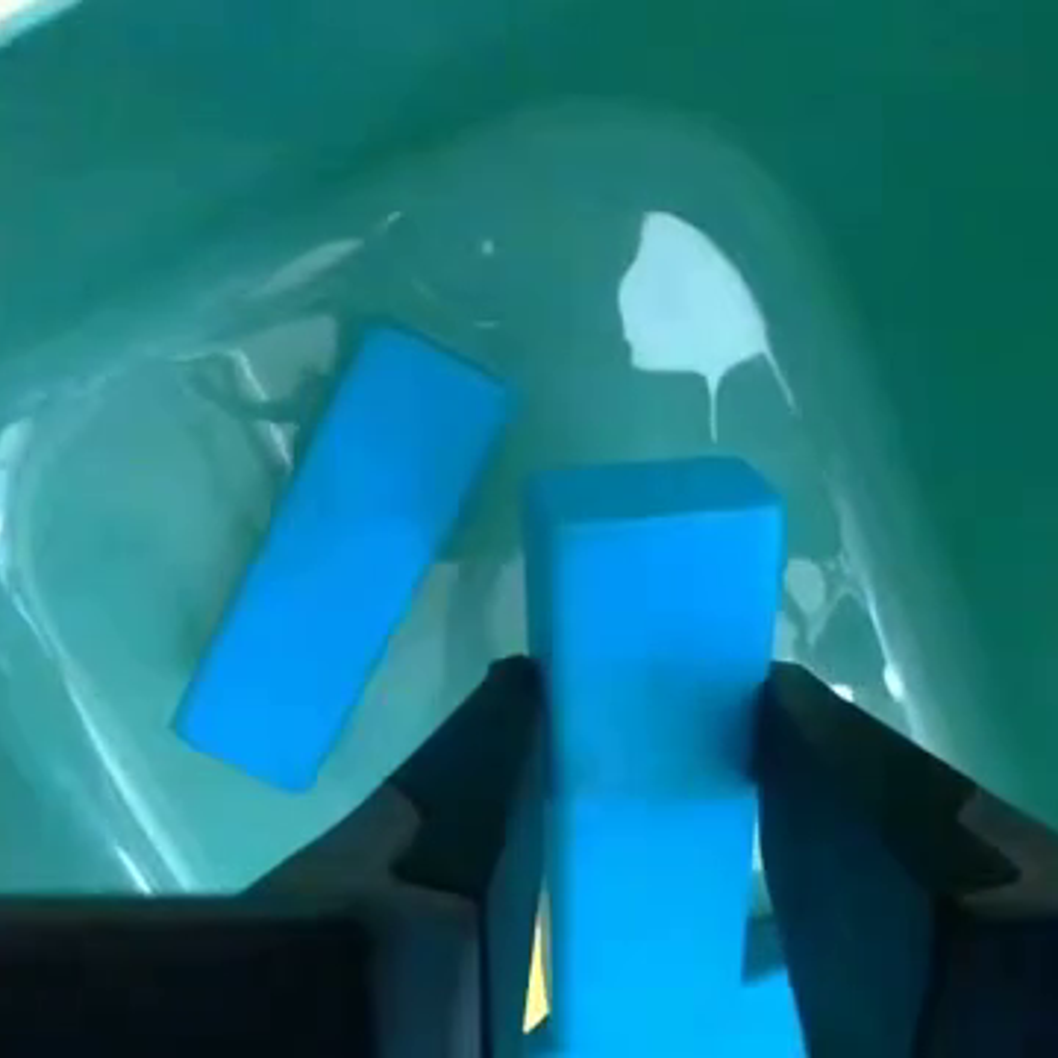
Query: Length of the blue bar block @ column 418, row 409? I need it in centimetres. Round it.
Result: It measures roughly 7 cm.
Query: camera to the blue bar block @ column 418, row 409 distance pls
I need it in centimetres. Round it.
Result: Somewhere near 14 cm.
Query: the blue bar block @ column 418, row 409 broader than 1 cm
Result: Yes.
